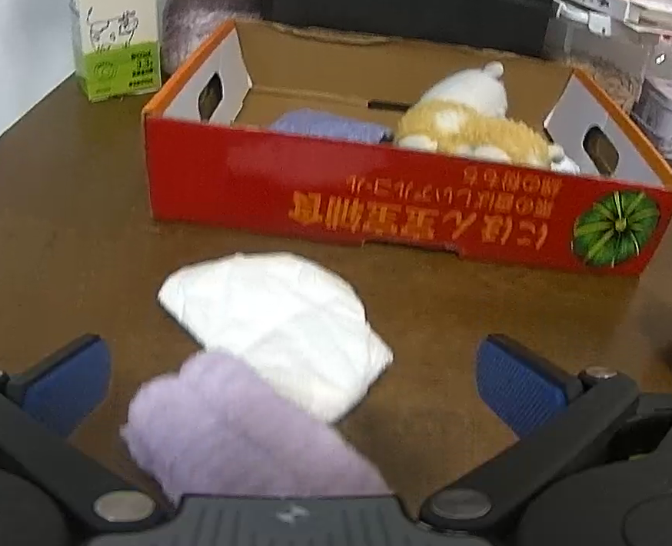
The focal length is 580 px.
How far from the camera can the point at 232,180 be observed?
31.7 cm

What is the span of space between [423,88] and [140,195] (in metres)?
0.278

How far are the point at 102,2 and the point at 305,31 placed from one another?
0.183 meters

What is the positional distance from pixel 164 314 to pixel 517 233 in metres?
0.204

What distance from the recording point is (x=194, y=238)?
1.091 feet

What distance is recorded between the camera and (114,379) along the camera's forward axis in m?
0.245

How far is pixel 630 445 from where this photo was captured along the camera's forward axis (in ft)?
0.288

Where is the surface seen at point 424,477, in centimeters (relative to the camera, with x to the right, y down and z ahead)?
(3.7, 8.5, 22.6)

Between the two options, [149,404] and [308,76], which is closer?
[149,404]

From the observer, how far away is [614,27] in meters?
0.450

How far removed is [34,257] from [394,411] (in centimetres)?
21.6

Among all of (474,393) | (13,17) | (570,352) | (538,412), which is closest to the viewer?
(538,412)

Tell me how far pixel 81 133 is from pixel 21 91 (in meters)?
0.327

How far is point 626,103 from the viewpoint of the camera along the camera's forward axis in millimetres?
514

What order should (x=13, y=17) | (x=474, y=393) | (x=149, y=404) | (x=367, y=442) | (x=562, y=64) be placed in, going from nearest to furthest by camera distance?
(x=149, y=404) < (x=367, y=442) < (x=474, y=393) < (x=562, y=64) < (x=13, y=17)

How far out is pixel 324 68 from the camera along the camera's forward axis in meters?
0.496

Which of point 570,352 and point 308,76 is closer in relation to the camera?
point 570,352

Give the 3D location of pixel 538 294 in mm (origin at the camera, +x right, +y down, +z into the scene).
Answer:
(120, 15, 327)

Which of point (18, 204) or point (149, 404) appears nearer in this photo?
point (149, 404)

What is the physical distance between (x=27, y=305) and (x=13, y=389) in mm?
201

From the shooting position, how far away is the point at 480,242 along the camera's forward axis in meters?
0.336

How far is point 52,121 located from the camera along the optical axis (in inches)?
17.17

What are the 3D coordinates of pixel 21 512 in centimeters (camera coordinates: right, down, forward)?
(-3.5, 2.9, 5.5)
